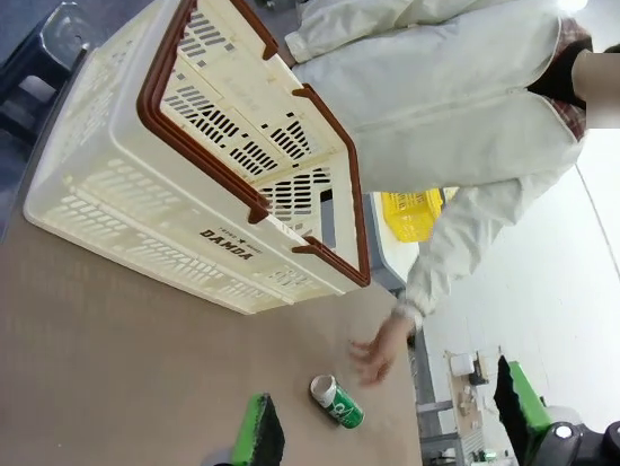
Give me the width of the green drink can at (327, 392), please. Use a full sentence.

The green drink can at (327, 392) is roughly 0.051 m across.

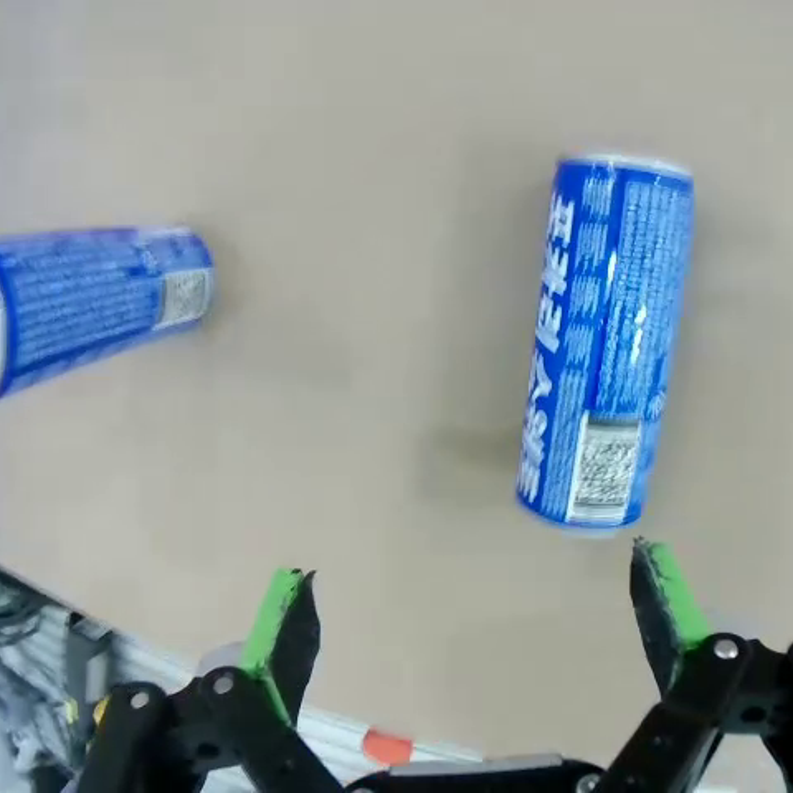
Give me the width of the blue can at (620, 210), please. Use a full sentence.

The blue can at (620, 210) is roughly 0.049 m across.

